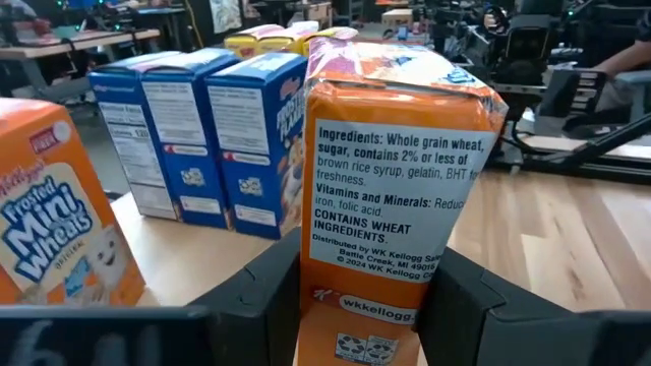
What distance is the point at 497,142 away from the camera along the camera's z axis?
626 mm

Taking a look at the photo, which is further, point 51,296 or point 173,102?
point 173,102

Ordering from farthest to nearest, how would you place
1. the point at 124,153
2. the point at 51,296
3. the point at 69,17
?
the point at 69,17 → the point at 124,153 → the point at 51,296

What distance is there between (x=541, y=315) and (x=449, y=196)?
25 millimetres

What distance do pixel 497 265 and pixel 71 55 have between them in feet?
12.023

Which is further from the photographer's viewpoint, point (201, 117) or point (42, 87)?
point (42, 87)

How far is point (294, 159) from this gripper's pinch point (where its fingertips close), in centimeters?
14.3

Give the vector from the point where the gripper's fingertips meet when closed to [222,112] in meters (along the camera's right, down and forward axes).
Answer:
(-0.075, -0.064, 0.094)

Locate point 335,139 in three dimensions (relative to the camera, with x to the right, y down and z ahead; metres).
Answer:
(0.001, -0.009, 0.063)

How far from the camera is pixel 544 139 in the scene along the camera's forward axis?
0.723m

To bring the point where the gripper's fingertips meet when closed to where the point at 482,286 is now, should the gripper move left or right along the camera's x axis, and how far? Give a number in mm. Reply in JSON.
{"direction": "right", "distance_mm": 21}

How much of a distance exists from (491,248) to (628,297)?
0.476 feet

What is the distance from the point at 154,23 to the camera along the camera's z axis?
11.617 ft

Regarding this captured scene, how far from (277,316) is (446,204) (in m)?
0.041

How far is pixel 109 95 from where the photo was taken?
219 mm

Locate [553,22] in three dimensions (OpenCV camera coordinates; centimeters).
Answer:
(28.2, -20.2, 40.5)

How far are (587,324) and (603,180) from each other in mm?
714

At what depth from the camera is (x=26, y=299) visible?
0.138 m

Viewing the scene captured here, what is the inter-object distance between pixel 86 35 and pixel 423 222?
3.764m

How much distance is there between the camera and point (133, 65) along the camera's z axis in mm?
217

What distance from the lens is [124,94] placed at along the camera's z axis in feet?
0.708

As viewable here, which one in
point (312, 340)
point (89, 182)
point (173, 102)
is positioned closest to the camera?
point (312, 340)

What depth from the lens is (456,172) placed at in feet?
0.207

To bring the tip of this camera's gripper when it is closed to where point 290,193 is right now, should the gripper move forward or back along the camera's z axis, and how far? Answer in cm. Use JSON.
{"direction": "forward", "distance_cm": 13.3}

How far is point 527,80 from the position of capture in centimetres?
43.2

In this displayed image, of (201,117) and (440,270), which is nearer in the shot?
(440,270)

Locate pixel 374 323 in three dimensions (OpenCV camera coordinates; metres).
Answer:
(0.012, 0.036, 0.085)
